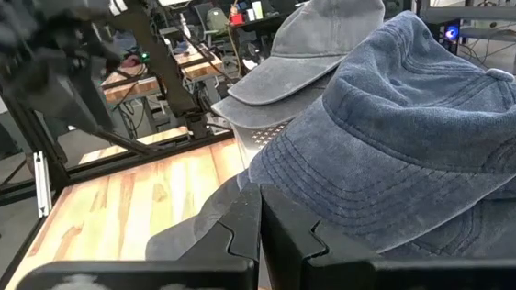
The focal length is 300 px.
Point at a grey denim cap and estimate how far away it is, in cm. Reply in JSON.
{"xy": [408, 142], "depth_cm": 17.3}
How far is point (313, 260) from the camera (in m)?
0.059
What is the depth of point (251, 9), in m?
3.849
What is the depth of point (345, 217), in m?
0.183
